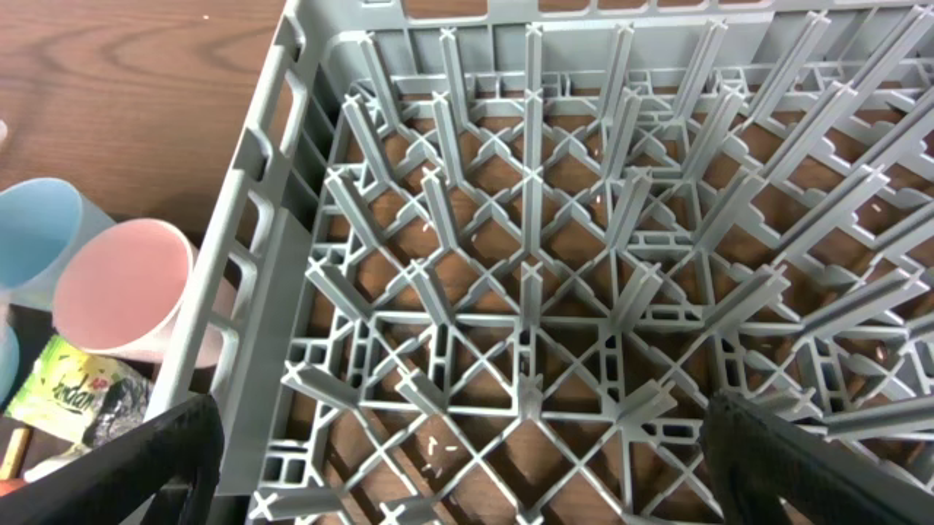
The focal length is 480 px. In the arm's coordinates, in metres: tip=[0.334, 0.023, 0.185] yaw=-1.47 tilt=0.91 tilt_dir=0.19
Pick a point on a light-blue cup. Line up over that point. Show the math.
Light-blue cup: pixel (50, 218)
Where the gripper would land: (503, 477)
Offset right in the image ≈ -0.279 m
Offset up in the image ≈ 0.146 m
Image right, in the arm's axes = (cos(yaw), sin(yaw)) = (cos(-1.47), sin(-1.47)) = (0.101, -0.995)
Image up, in the arm's axes = (-sin(yaw), cos(yaw)) = (0.995, 0.101)
Move = offset right × image right + offset up × image up = -0.279 × (0.101, -0.995) + 0.146 × (0.995, 0.101) = (0.117, 0.292) m
New position = tip + move = (0.334, 0.023) + (0.117, 0.292) = (0.451, 0.315) m
Length of the move = √(0.117² + 0.292²) = 0.315 m
Lined up already (within 0.02 m)? 0.315 ≥ 0.02, so no
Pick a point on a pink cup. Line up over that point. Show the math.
Pink cup: pixel (127, 271)
Where the gripper would land: (503, 477)
Offset right in the image ≈ -0.195 m
Offset up in the image ≈ 0.097 m
Image right, in the arm's axes = (cos(yaw), sin(yaw)) = (cos(-1.47), sin(-1.47)) = (0.101, -0.995)
Image up, in the arm's axes = (-sin(yaw), cos(yaw)) = (0.995, 0.101)
Move = offset right × image right + offset up × image up = -0.195 × (0.101, -0.995) + 0.097 × (0.995, 0.101) = (0.077, 0.204) m
New position = tip + move = (0.334, 0.023) + (0.077, 0.204) = (0.411, 0.227) m
Length of the move = √(0.077² + 0.204²) = 0.218 m
Lined up already (within 0.02 m)? 0.218 ≥ 0.02, so no
